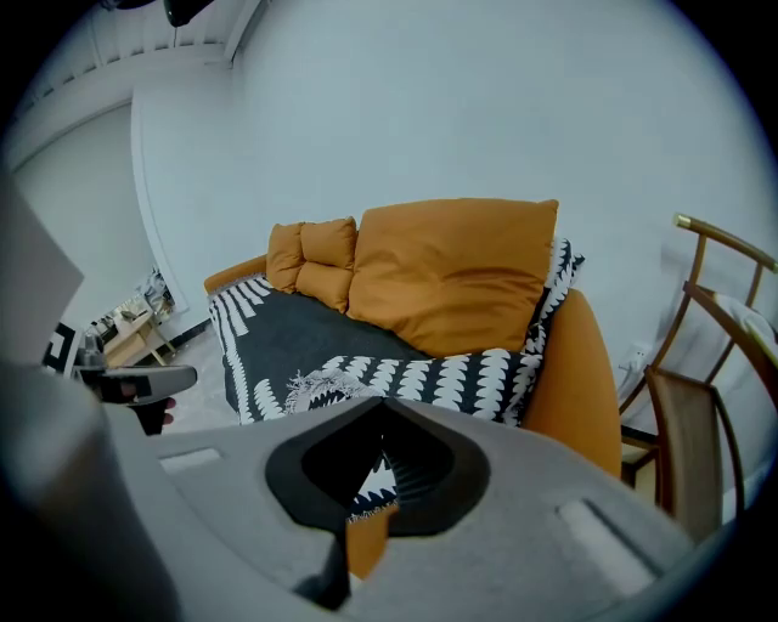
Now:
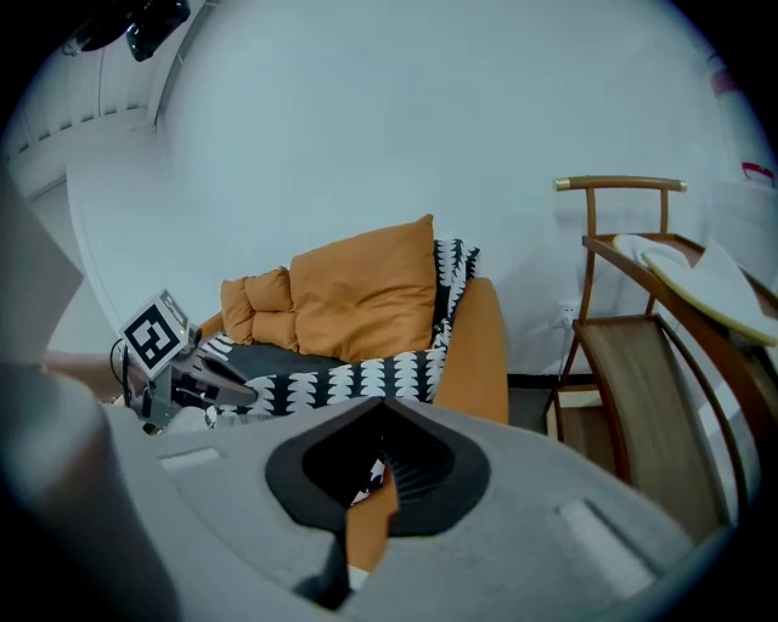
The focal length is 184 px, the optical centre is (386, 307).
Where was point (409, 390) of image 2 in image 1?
[492, 393]
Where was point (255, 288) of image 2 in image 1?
[313, 235]
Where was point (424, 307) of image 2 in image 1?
[530, 304]
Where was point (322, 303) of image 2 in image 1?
[397, 266]
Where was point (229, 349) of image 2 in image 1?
[266, 293]
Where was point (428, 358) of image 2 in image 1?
[522, 363]
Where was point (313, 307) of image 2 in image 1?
[382, 269]
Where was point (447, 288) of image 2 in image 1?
[547, 290]
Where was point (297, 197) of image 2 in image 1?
[388, 146]
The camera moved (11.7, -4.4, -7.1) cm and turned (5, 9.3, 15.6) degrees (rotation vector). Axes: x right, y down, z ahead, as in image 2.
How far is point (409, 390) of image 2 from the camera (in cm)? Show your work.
Same point in image 1: (492, 393)
Lens distortion: too large to triangulate
Depth by eye ≈ 33.8 cm
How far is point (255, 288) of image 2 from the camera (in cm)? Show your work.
Same point in image 1: (313, 235)
Lens distortion: too large to triangulate
Depth by eye ≈ 71.7 cm
